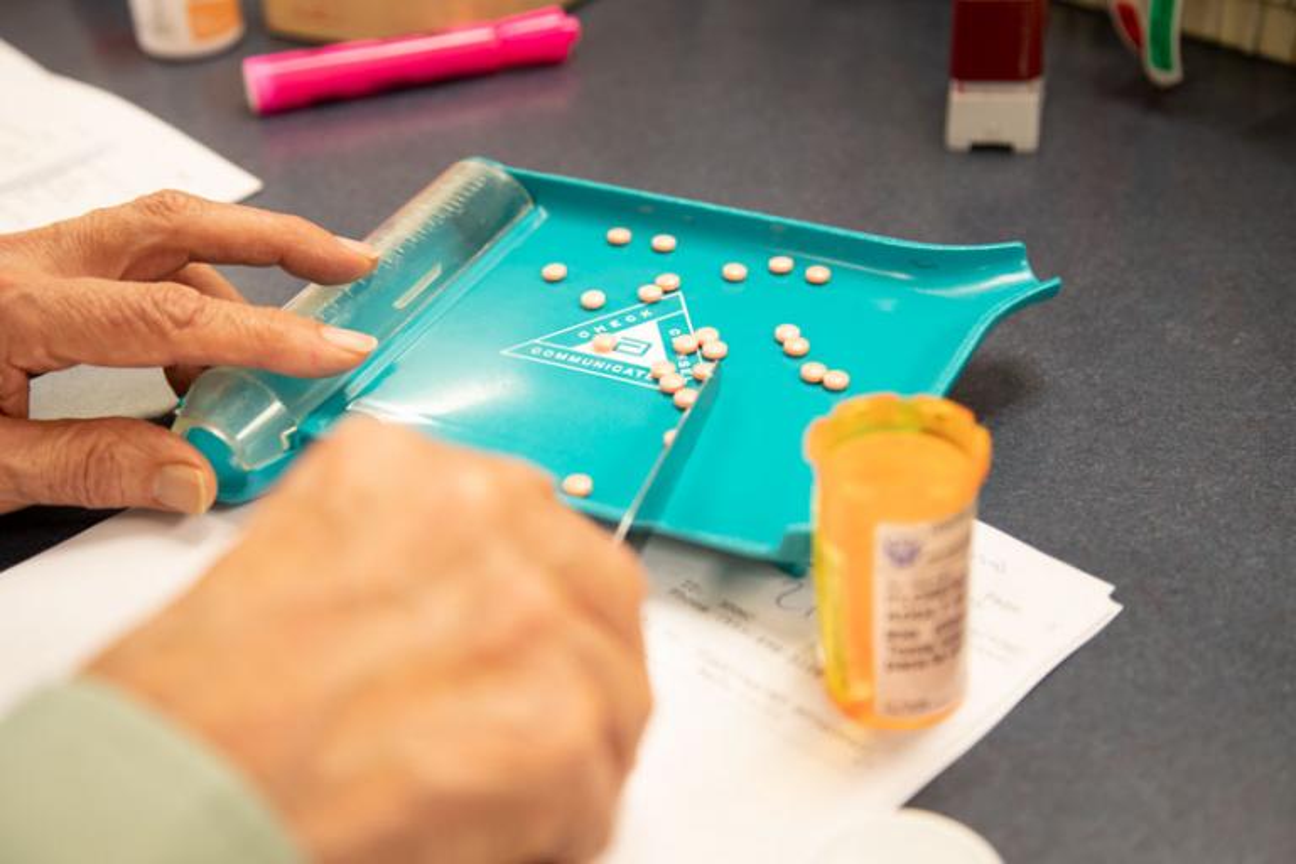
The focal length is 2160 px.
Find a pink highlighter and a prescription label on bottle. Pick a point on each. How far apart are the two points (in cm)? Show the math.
Pink highlighter: pixel (405, 61), depth: about 74.3 cm
Prescription label on bottle: pixel (920, 615), depth: about 45.1 cm
Difference in the image plane: about 21.7 cm
Depth difference = 74.3 - 45.1 = 29.2 cm
Straight-line distance = sqrt(difference in the image plane^2 + depth difference^2) = sqrt(21.7^2 + 29.2^2) = 36.4 cm
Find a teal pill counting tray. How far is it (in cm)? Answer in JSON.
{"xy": [608, 402], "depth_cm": 55.7}
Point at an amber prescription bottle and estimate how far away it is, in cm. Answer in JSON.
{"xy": [896, 552], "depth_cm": 44.3}
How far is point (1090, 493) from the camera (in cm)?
53.9
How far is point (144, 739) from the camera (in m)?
0.387
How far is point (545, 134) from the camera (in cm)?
72.6
